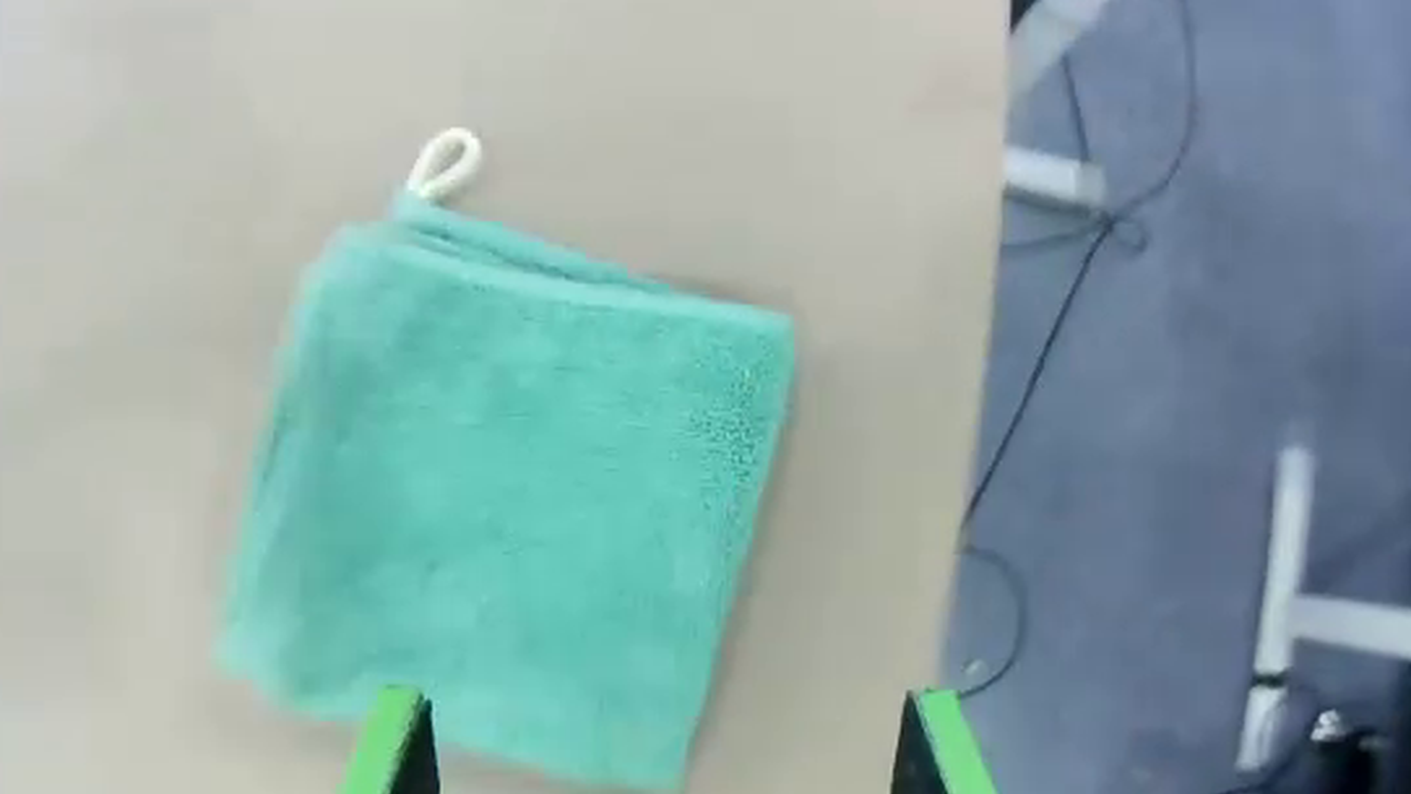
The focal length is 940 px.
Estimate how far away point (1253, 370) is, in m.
1.28
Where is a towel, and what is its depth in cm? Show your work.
Position in the image: (516, 501)
Opposite edges: (275, 389), (754, 524)
Span in pixels = sqrt((754 - 275)^2 + (524 - 389)^2) = 498 px
Real span: about 17.4 cm
Distance = focal length * real span / span in pixels = 940 * 17.4 / 498 = 32.8 cm
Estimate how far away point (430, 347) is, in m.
0.32
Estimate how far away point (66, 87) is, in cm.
33.8
